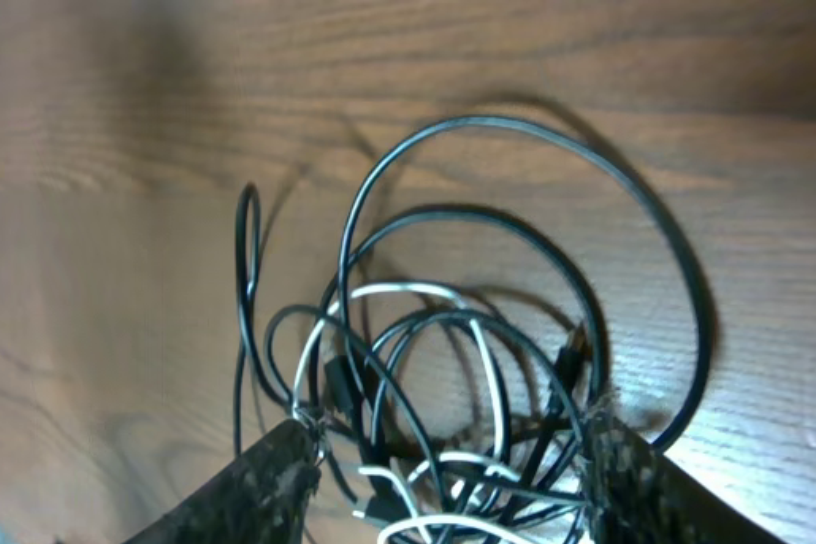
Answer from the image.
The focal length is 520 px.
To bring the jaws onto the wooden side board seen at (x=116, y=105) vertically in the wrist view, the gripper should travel 1.3 inches up.
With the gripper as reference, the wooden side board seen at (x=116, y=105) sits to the left.
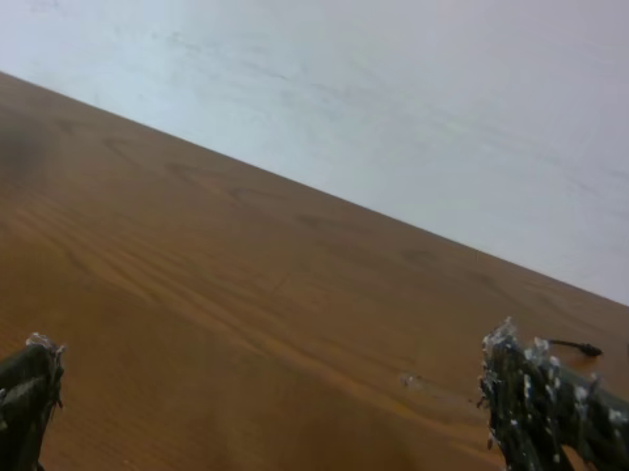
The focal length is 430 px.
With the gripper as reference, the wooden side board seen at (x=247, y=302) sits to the left.
